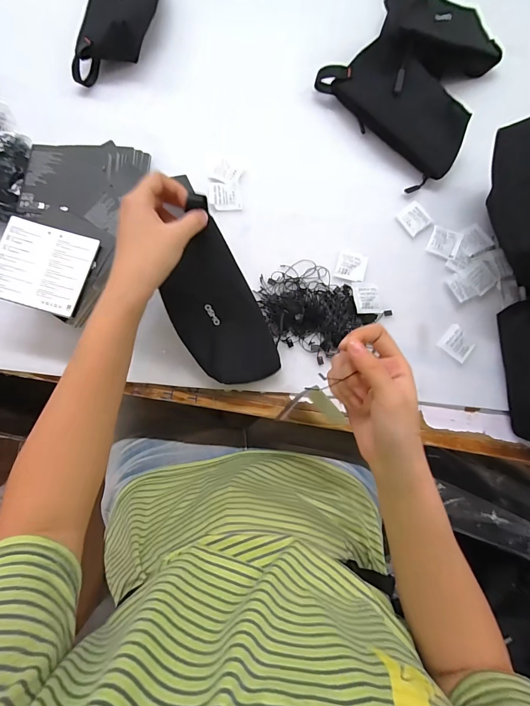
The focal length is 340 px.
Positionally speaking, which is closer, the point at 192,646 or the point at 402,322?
the point at 192,646

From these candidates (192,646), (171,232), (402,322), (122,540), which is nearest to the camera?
(192,646)

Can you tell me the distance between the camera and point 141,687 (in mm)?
186

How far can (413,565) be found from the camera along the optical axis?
0.302 meters

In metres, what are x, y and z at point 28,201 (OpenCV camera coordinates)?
(-0.291, -0.187, 0.415)

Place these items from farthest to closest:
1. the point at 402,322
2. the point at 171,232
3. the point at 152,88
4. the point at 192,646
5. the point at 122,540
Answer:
the point at 152,88 → the point at 402,322 → the point at 122,540 → the point at 171,232 → the point at 192,646

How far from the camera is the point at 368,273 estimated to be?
450 millimetres

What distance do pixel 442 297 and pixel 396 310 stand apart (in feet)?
0.207

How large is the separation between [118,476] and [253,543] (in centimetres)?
25.2

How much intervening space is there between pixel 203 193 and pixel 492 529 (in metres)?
0.672

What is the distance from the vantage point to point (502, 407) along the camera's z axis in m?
0.428

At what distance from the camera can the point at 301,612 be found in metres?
0.261

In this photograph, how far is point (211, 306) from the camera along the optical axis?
0.386 meters

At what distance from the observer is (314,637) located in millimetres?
243

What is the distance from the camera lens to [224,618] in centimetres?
24.8

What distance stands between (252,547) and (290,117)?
555 millimetres

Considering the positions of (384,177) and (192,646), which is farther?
(384,177)

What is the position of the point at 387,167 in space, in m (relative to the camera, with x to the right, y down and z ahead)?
(0.171, -0.259, 0.470)

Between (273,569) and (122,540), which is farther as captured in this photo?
(122,540)

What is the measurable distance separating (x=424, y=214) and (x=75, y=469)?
0.507 metres

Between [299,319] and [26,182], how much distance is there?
379 mm

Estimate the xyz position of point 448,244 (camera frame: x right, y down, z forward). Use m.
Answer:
(0.248, -0.147, 0.457)

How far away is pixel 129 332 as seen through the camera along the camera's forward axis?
306 mm
